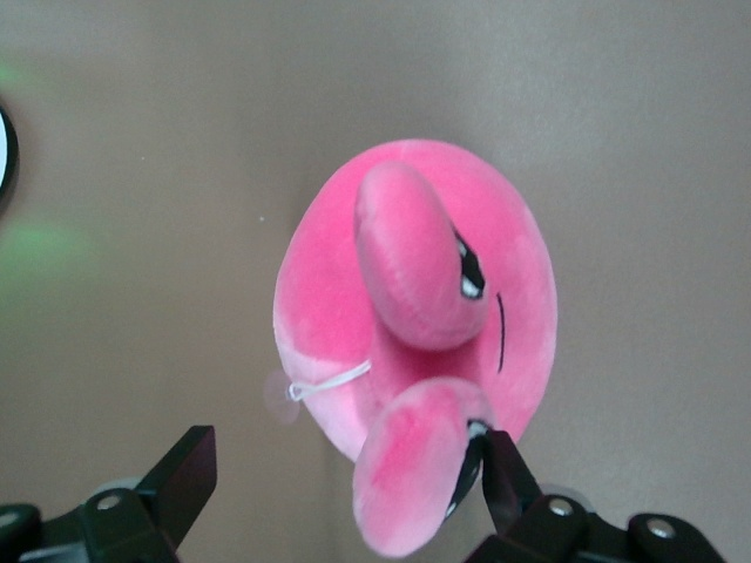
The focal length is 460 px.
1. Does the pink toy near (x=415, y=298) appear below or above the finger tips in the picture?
above
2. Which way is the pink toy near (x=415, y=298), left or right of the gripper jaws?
right
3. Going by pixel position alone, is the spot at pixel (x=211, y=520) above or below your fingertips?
below
